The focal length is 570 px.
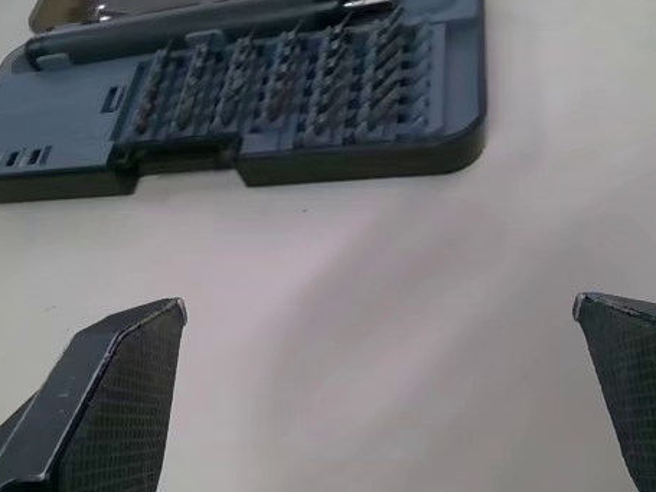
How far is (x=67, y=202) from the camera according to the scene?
0.699 feet

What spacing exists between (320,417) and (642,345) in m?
0.081

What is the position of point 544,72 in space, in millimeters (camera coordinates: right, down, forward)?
(71, -57, 194)

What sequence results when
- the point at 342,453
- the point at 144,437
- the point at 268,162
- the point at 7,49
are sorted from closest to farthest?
1. the point at 144,437
2. the point at 342,453
3. the point at 268,162
4. the point at 7,49

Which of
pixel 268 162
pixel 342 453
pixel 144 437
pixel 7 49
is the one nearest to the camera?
pixel 144 437

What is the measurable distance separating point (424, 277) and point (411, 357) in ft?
0.080

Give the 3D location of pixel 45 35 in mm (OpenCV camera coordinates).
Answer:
(-120, -90, 240)

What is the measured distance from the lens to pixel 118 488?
0.067 m

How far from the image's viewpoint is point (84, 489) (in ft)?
0.194

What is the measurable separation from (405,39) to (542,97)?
0.166 feet

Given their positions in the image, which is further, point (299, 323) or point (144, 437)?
point (299, 323)

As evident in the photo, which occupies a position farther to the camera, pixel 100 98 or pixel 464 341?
pixel 100 98

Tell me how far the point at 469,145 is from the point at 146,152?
0.110m

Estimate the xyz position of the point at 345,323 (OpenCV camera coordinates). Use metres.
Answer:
(0.005, 0.022, 0.157)

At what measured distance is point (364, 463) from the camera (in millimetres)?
133

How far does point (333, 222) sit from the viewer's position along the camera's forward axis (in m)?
0.179

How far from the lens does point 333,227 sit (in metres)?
0.178

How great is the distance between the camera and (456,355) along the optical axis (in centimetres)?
14.4

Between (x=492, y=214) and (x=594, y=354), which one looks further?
(x=492, y=214)

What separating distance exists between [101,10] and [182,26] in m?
0.080

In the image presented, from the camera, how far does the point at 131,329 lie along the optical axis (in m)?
0.077

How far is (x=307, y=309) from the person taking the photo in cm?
16.2

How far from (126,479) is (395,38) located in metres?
0.176
